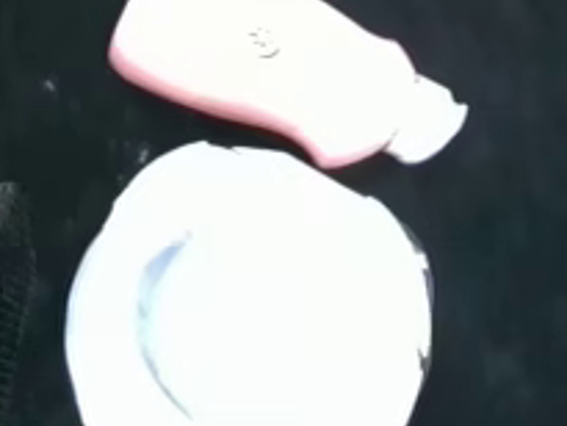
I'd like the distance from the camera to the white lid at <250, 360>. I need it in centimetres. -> Approximately 24.0 cm.
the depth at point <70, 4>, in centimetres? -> Maybe 29.5 cm.
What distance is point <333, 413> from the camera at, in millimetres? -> Somewhere near 239 mm.
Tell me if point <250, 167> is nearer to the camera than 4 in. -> No.
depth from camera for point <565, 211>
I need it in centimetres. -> Approximately 32.5 cm.
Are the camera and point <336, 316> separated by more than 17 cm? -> Yes.
